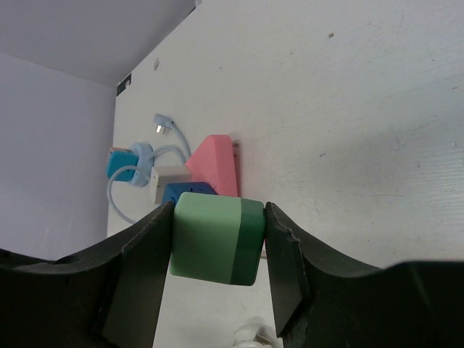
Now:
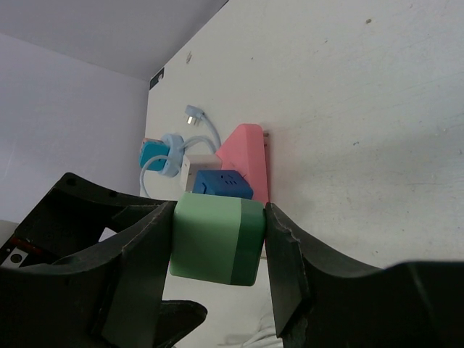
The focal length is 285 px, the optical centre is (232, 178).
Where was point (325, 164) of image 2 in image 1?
[294, 175]
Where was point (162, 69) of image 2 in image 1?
[129, 76]
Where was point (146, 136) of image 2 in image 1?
[114, 145]
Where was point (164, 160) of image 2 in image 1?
[133, 170]
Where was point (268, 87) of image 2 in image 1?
[236, 97]
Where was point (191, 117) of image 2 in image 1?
[159, 126]
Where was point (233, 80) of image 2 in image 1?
[202, 88]
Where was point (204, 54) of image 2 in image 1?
[172, 62]
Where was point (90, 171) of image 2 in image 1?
[55, 182]
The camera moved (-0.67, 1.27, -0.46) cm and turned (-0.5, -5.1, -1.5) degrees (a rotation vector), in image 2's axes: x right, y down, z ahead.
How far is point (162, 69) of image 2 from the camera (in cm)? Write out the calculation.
Match in image 1: (129, 76)
Lens distortion: small
Corrected for the turn = (129, 76) rotated by (0.5, 5.1, 1.5) degrees = (159, 74)
Disparity in y = 74 - 69 = 5 px, too small to triangulate
Estimated depth ≈ 84.3 cm
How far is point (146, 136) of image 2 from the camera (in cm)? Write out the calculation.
Match in image 1: (114, 145)
Lens distortion: small
Corrected for the turn = (114, 145) rotated by (0.5, 5.1, 1.5) degrees = (144, 141)
Disparity in y = 141 - 136 = 5 px, too small to triangulate
Estimated depth ≈ 87.5 cm
